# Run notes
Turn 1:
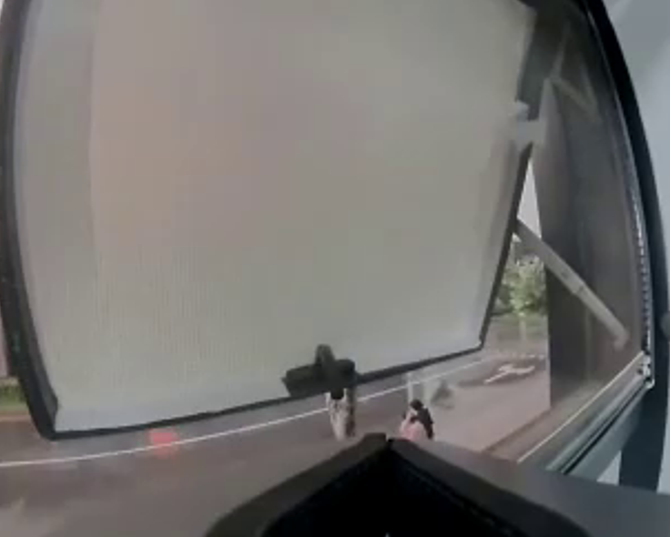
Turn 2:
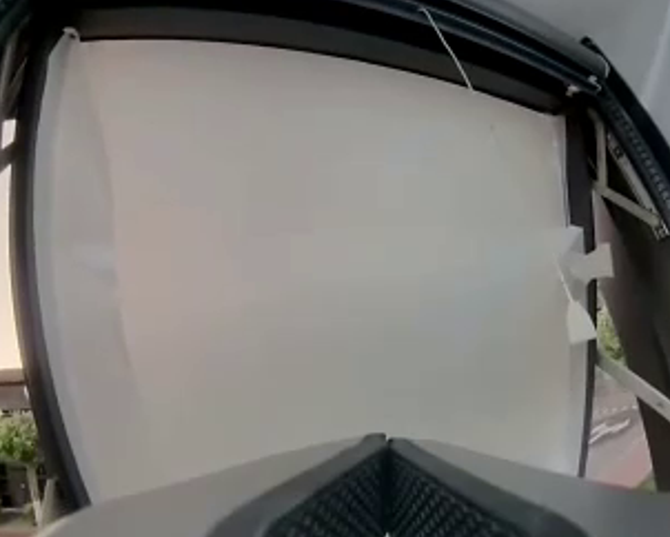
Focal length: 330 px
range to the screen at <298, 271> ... 37.9 cm
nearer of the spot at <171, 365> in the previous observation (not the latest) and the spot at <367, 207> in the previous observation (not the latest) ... The spot at <171, 365> in the previous observation (not the latest)
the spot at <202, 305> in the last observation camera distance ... 34.5 cm
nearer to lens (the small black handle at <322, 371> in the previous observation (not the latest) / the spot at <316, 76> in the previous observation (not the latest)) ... The spot at <316, 76> in the previous observation (not the latest)
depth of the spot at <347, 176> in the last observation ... 40.1 cm
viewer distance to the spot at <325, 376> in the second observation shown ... 38.5 cm
